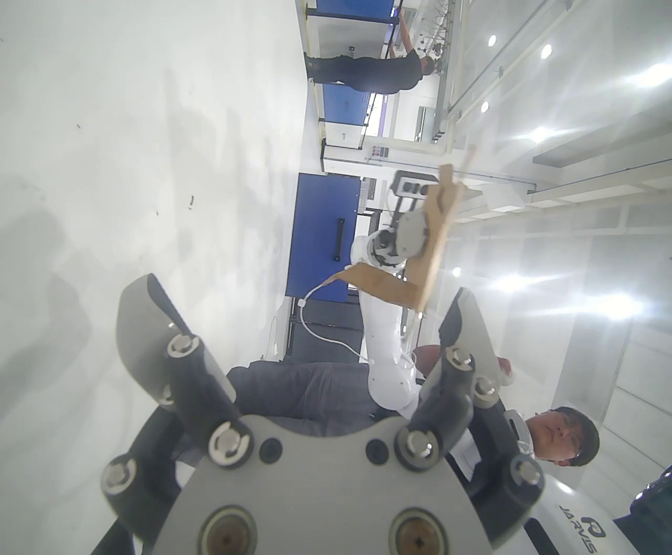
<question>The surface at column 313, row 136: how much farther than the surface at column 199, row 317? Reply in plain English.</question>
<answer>Close to 189 inches.</answer>
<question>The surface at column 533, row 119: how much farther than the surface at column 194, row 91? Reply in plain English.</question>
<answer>Close to 172 inches.</answer>
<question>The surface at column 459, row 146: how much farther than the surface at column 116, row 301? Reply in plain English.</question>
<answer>Close to 249 inches.</answer>
